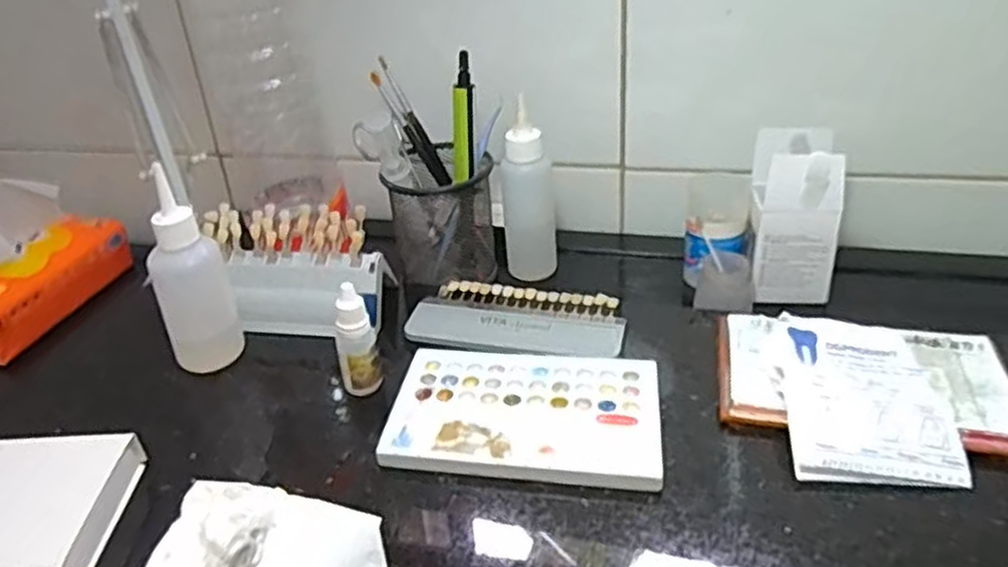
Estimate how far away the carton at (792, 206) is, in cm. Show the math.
Edges: (798, 128), (798, 305)
True size ≈ 12.7 cm
Size in the image = 305 - 128 = 177 px
Focal length ≈ 740 px
Distance from the camera = focal length * true size / size in the image = 740 * 12.7 / 177 = 53.1 cm
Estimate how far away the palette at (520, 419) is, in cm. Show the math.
Edges: (389, 412), (662, 427)
True size ≈ 16.2 cm
Size in the image = sqrt((662 - 389)^2 + (427 - 412)^2) = 273 px
Distance from the camera = focal length * true size / size in the image = 740 * 16.2 / 273 = 43.9 cm
